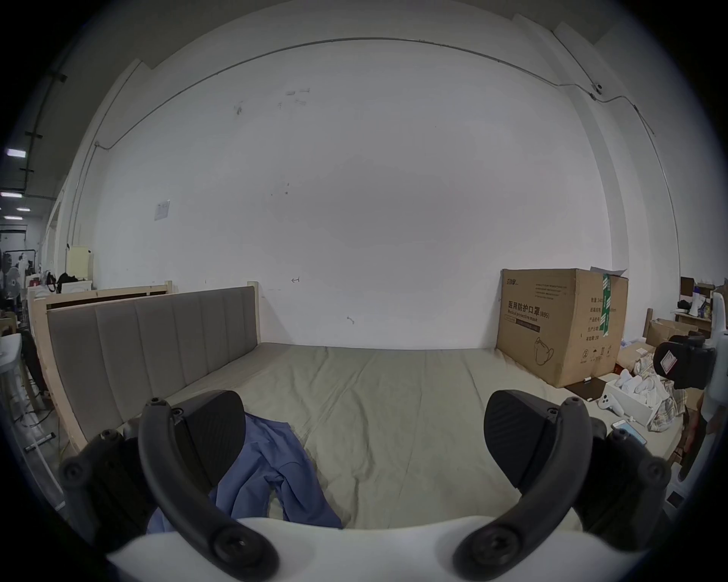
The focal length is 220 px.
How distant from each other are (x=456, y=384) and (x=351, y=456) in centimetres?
52.6

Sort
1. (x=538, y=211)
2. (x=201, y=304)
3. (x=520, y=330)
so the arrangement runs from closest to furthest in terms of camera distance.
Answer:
1. (x=201, y=304)
2. (x=520, y=330)
3. (x=538, y=211)

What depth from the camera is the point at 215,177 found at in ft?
3.920

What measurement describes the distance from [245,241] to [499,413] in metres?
1.468

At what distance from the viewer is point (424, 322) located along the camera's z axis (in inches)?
47.64

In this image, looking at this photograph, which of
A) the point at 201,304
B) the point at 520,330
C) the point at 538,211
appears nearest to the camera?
the point at 201,304

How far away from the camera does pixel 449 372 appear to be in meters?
0.878

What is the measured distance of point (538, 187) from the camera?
1089 mm

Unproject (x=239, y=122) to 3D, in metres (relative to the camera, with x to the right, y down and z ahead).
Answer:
(-0.987, -1.335, 1.157)

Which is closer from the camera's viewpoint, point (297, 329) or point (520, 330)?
point (520, 330)

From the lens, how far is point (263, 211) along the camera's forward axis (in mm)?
1211

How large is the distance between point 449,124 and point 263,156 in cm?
128.8

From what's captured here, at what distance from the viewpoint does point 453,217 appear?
1.160 meters

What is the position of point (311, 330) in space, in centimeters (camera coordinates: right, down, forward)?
(-31.4, 23.3, 124.9)

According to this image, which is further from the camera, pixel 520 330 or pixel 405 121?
pixel 405 121

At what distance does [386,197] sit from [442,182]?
0.361 meters

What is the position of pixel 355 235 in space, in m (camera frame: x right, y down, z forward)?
(-0.054, -0.322, 1.201)

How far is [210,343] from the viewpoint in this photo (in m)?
0.772

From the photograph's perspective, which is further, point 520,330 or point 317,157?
point 317,157

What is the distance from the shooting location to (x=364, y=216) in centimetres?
119.0

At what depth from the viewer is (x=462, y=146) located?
3.662 ft

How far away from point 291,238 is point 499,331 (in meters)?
1.401

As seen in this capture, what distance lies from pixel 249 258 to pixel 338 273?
593 millimetres
